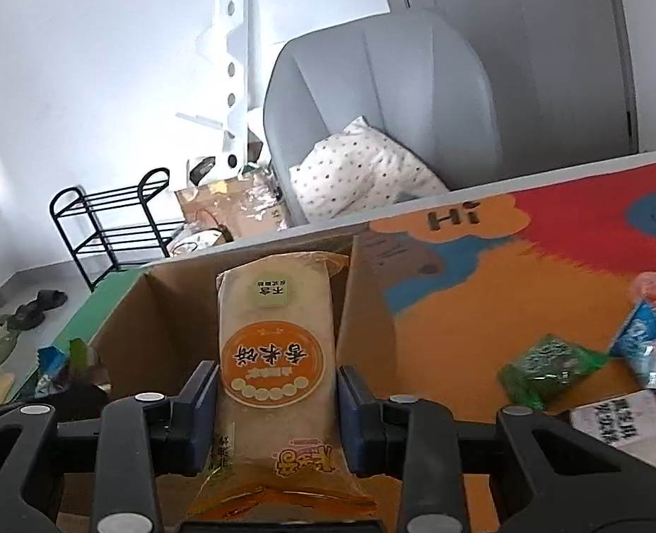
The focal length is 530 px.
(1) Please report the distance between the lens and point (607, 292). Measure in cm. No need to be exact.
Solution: 36
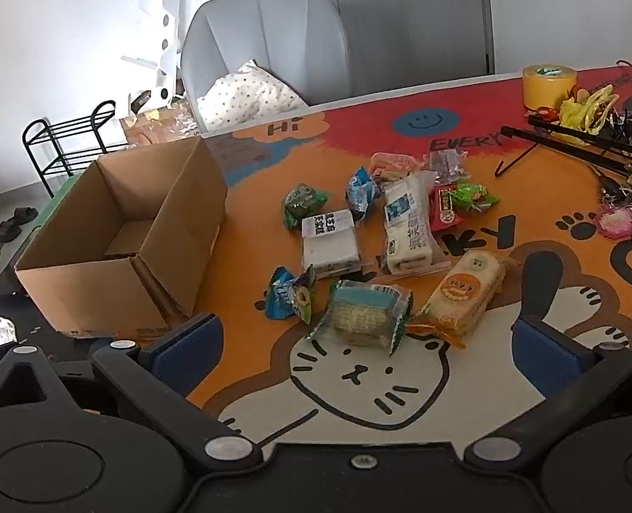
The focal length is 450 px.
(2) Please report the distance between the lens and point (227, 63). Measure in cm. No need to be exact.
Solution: 121
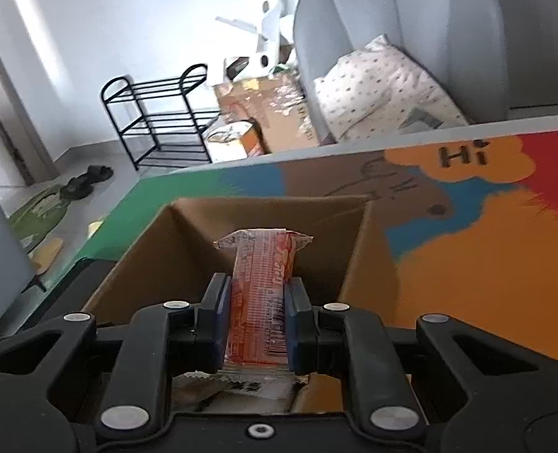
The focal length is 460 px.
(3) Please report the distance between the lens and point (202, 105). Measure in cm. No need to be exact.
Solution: 208
